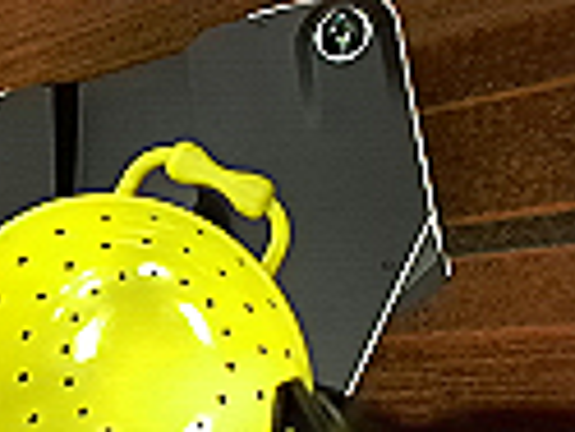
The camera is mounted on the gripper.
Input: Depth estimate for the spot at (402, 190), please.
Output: 39.9 cm.
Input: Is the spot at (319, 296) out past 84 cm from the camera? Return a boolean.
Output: False
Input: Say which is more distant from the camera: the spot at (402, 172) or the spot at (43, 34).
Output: That's the spot at (43, 34).
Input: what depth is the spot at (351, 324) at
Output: Close to 38.9 cm.
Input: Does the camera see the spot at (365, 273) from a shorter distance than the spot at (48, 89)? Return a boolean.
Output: True
